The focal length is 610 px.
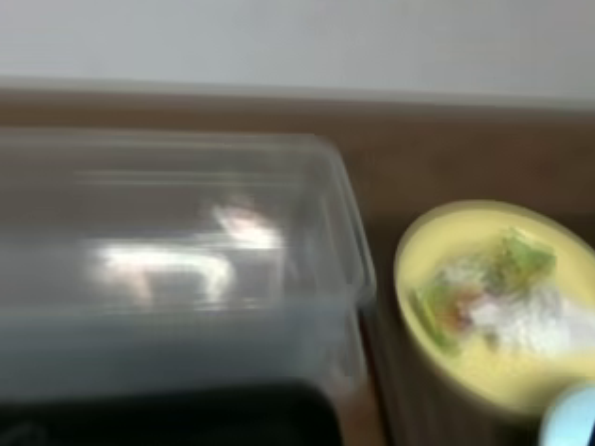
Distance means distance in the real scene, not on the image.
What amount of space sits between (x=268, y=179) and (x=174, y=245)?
91mm

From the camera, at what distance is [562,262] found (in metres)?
0.491

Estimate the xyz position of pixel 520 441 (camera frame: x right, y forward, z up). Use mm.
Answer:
(146, 391, -143)

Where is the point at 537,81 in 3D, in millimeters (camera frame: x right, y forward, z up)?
(256, 645, 150)

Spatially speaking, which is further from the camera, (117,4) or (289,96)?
(289,96)

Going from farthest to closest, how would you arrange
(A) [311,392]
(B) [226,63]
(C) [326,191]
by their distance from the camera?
(B) [226,63]
(C) [326,191]
(A) [311,392]

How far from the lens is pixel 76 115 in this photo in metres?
0.552

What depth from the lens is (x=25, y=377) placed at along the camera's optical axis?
1.118ft

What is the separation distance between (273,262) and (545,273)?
0.216 metres

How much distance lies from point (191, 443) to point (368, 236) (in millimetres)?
215

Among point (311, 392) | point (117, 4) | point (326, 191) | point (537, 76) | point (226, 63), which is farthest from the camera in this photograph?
point (537, 76)

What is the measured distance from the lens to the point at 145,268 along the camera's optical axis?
44.2 centimetres

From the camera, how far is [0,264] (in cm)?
43.0

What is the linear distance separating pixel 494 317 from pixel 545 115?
1.070ft

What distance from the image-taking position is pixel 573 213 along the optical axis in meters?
0.544

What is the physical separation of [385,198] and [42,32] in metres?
0.329

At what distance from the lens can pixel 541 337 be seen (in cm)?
41.9

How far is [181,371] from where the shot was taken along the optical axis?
1.197 ft

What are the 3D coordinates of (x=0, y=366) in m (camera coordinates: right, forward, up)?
(-0.157, 0.328, -0.076)

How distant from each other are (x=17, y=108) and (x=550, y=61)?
0.521 metres

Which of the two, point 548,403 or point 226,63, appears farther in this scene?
point 226,63

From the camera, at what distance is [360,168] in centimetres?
55.4

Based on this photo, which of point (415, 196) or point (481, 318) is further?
point (415, 196)
